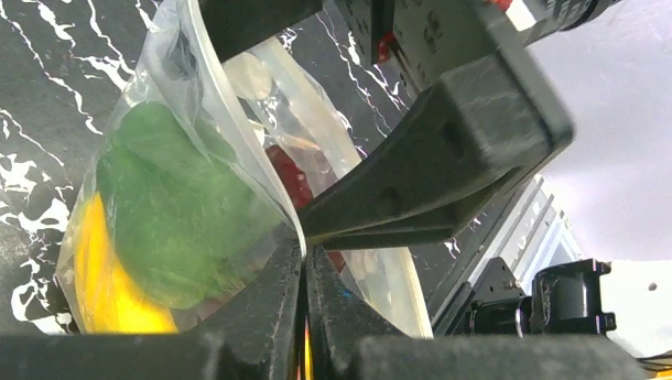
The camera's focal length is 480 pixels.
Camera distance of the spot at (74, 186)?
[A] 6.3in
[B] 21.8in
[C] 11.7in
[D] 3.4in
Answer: C
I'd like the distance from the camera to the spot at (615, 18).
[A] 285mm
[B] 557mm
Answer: B
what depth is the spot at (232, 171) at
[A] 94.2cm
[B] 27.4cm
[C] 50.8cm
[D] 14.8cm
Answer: D
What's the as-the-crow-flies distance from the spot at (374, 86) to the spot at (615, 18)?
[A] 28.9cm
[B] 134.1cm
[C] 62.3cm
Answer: A
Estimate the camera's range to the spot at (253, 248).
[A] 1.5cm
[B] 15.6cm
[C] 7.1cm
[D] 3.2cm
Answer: B
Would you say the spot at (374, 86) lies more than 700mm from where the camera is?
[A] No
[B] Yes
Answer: A
